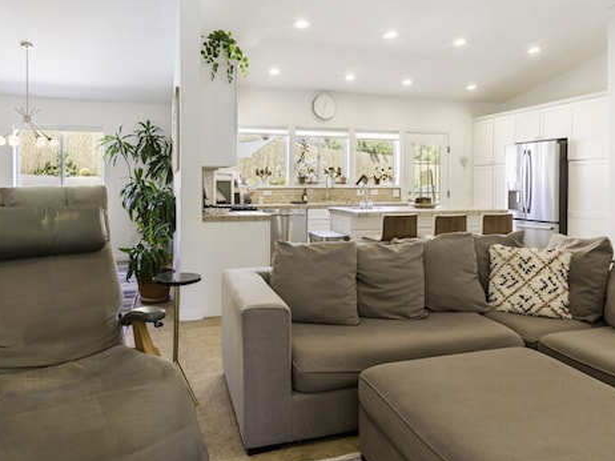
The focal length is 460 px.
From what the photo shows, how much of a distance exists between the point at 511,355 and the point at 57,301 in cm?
205

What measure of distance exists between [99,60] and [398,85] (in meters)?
4.13

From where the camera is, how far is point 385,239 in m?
4.40

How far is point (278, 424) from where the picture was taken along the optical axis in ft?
6.75

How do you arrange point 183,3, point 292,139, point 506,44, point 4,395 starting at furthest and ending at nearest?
point 292,139 → point 506,44 → point 183,3 → point 4,395

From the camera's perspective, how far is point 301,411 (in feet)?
6.81

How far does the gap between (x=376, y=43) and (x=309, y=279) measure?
13.2 feet

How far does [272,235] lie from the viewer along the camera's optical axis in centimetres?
452

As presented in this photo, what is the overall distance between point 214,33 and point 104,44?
5.41 ft

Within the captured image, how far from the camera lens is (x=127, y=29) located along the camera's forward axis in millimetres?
4783

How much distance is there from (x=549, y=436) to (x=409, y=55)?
5.43m

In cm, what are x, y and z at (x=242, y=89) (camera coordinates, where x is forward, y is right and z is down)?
(676, -95, -207)

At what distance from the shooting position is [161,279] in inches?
103

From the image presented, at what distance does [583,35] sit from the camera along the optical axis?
5391mm

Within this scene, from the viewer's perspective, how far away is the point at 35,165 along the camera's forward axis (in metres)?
6.97

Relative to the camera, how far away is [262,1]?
437 cm

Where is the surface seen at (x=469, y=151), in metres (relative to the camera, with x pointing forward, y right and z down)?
(7.77, 2.74, -1.35)

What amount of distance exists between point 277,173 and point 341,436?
5.27 meters

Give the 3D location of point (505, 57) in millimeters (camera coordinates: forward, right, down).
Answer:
(6055, 2642, -2306)

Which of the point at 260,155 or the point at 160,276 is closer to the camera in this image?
the point at 160,276

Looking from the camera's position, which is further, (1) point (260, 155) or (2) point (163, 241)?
(1) point (260, 155)

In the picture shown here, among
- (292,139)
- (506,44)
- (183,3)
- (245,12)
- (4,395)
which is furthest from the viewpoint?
(292,139)

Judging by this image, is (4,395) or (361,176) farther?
(361,176)
